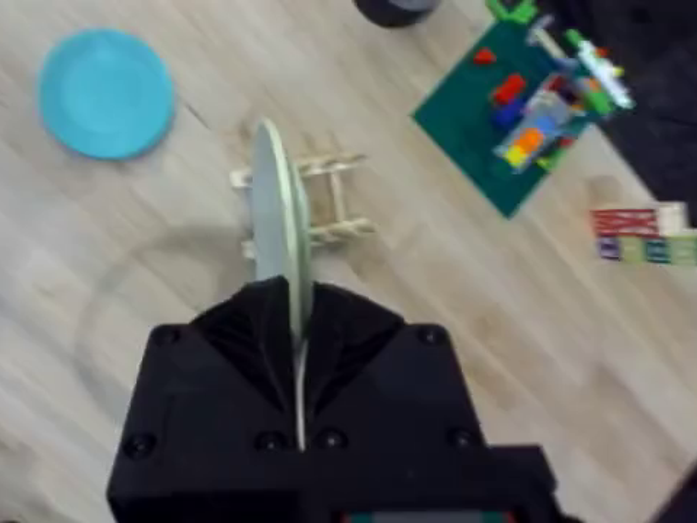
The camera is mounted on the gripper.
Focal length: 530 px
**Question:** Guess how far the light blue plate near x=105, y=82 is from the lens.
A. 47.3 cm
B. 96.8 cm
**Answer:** A. 47.3 cm

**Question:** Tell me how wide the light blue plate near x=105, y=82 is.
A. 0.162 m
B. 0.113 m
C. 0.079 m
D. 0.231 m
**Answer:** B. 0.113 m

